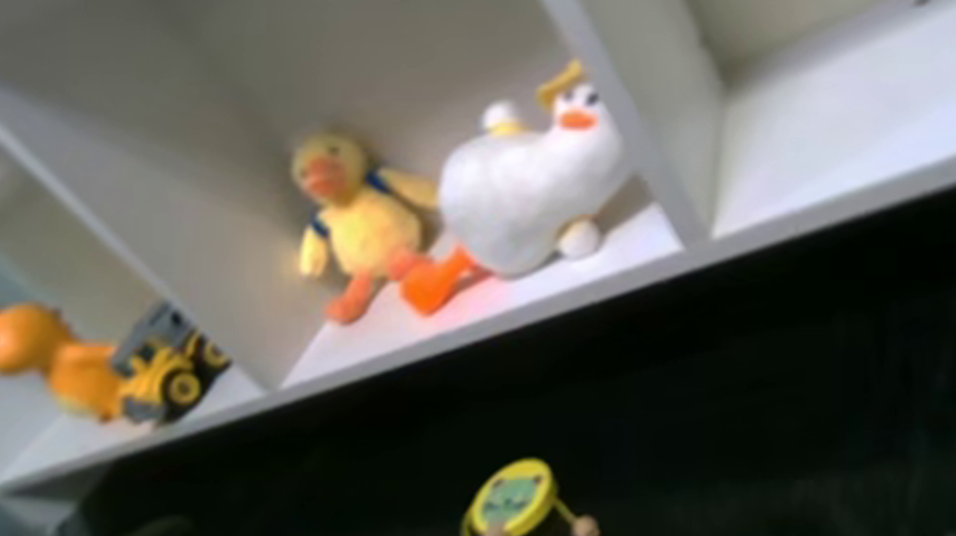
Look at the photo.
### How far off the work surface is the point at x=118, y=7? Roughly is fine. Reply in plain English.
Measured up from the work surface, the point at x=118, y=7 is at 33 centimetres.

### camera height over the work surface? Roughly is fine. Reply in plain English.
The camera is 25 centimetres above the work surface.

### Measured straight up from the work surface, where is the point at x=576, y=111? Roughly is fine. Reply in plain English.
Measured up from the work surface, the point at x=576, y=111 is at 15 centimetres.

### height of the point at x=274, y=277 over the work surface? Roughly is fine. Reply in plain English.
The point at x=274, y=277 is 14 centimetres above the work surface.

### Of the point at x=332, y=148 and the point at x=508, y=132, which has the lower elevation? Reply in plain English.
Of the point at x=332, y=148 and the point at x=508, y=132, the point at x=508, y=132 is lower.

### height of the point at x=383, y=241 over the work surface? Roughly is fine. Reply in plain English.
The point at x=383, y=241 is 12 centimetres above the work surface.

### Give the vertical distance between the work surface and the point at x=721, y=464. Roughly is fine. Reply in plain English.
Relative to the work surface, the height of the point at x=721, y=464 is 0 centimetres.

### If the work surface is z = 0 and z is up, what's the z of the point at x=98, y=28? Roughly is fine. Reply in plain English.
The point at x=98, y=28 is 32 centimetres above the work surface.

